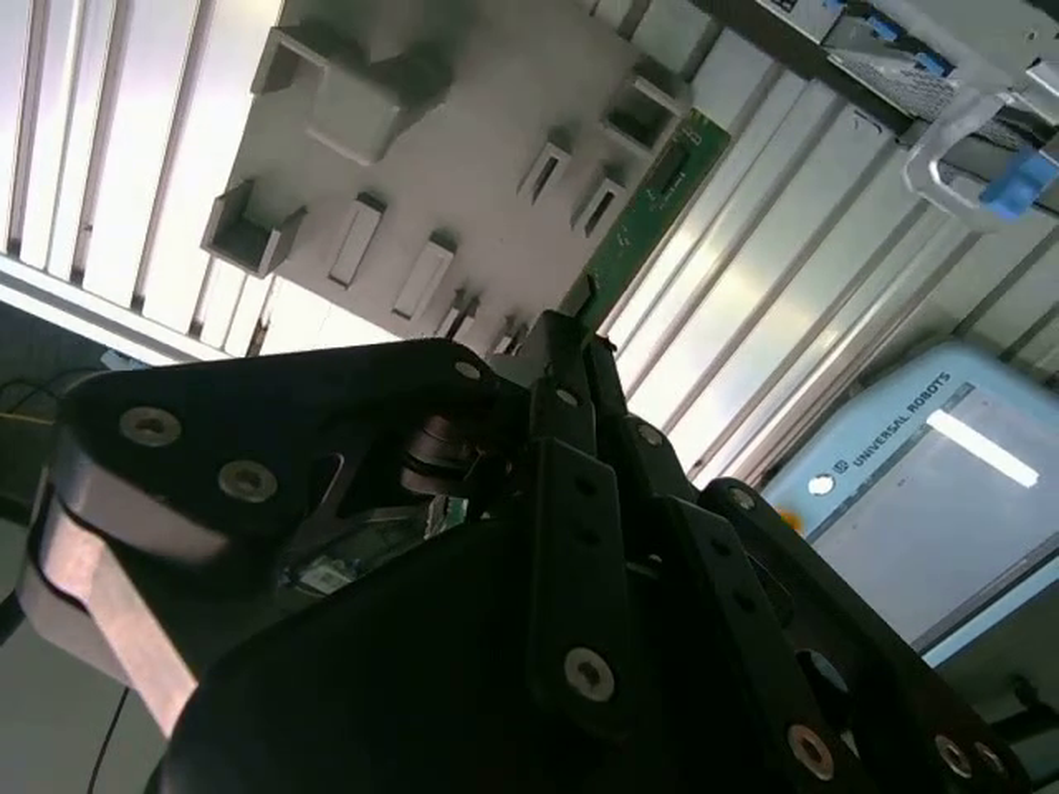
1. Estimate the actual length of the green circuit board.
0.056 m
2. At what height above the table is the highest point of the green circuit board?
0.232 m
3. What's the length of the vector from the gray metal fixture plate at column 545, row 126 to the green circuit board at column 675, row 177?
0.219 m
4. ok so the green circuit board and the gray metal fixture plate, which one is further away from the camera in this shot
the gray metal fixture plate
